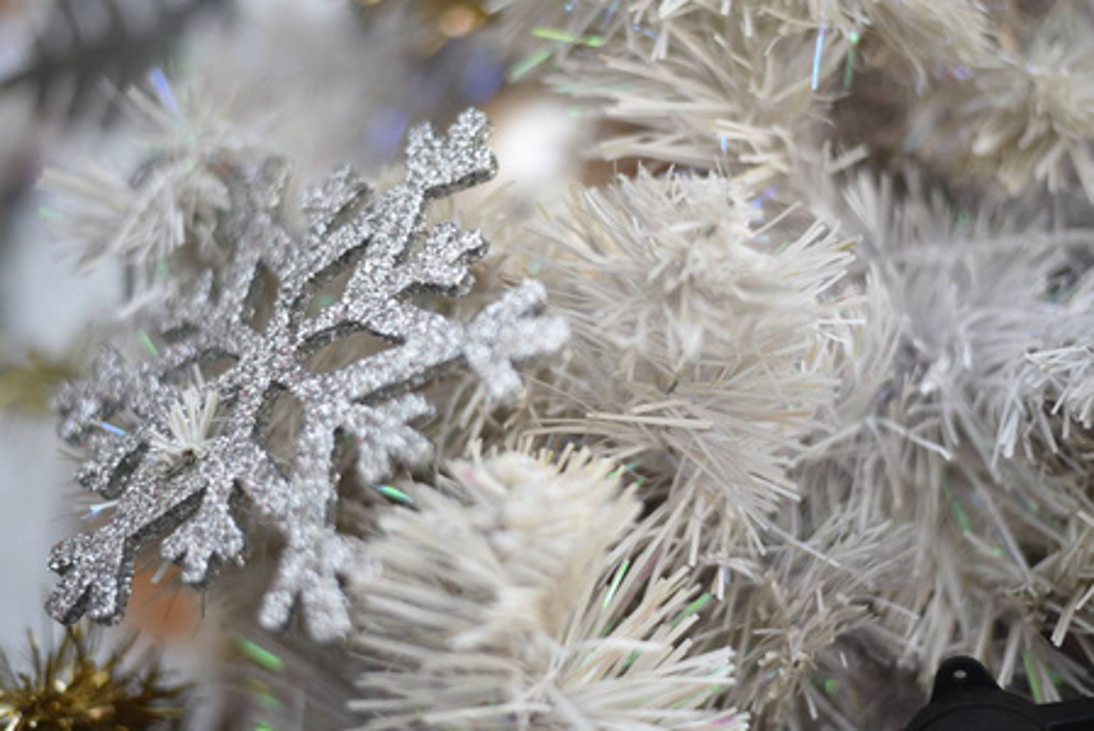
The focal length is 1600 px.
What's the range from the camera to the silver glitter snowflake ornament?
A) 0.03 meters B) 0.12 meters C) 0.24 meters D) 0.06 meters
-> C)
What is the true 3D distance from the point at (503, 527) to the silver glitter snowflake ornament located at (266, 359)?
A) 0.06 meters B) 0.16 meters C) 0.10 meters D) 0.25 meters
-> A)
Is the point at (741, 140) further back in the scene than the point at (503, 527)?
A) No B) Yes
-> B)
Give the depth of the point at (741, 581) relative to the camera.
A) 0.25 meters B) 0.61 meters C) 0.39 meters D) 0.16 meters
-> A)
